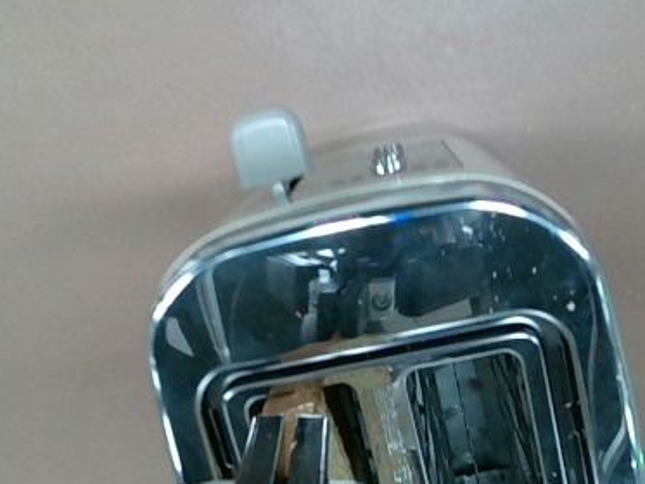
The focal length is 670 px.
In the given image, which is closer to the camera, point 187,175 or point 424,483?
point 424,483

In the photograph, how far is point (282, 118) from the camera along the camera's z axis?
24.7 centimetres

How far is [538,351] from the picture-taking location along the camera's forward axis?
20.5 centimetres

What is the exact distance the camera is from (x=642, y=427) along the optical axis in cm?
40.5

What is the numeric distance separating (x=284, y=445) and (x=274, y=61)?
0.856ft

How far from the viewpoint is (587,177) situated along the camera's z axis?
37.0 centimetres

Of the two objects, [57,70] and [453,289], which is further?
[57,70]

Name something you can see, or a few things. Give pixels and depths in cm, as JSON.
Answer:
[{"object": "slice", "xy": [305, 394], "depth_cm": 21.1}]

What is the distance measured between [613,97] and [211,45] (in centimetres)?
22.3

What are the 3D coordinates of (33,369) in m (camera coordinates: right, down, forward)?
(-0.182, 0.080, 0.430)

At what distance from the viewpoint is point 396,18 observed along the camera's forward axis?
0.358m

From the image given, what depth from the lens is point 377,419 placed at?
0.214 meters

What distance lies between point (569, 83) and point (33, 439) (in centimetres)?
39.6

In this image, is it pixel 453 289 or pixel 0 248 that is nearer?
pixel 453 289

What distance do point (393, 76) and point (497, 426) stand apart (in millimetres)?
203

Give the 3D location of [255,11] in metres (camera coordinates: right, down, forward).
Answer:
(-0.037, -0.128, 0.363)

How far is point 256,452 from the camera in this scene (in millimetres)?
145

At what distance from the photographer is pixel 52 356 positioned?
42.7 cm
